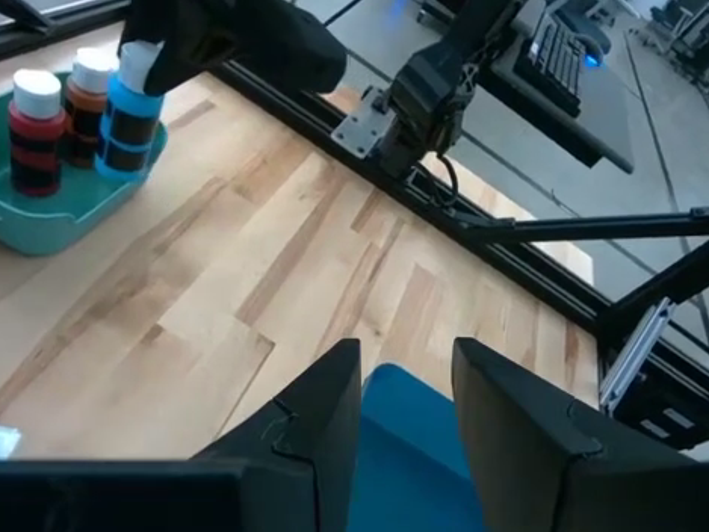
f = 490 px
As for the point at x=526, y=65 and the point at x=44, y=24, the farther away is the point at x=526, y=65.
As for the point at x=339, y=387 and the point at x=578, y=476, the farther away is the point at x=339, y=387.
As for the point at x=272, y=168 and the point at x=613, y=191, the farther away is the point at x=613, y=191.
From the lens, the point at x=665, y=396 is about 0.66 m away.
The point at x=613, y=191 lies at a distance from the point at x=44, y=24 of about 3.43 m.
